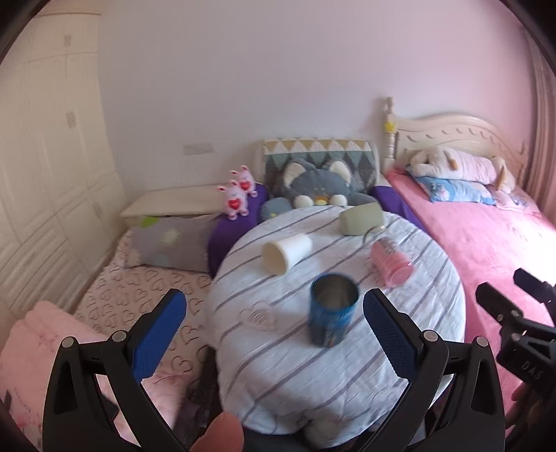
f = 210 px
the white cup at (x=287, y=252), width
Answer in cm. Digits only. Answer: 6.0
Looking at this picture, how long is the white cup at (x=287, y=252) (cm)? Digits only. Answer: 11.1
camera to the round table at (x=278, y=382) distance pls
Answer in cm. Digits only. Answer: 25.5
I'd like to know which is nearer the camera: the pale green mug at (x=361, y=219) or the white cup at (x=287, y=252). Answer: white cup
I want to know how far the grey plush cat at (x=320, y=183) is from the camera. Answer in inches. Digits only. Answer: 42.2
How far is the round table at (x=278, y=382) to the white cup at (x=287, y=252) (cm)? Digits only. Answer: 23.5
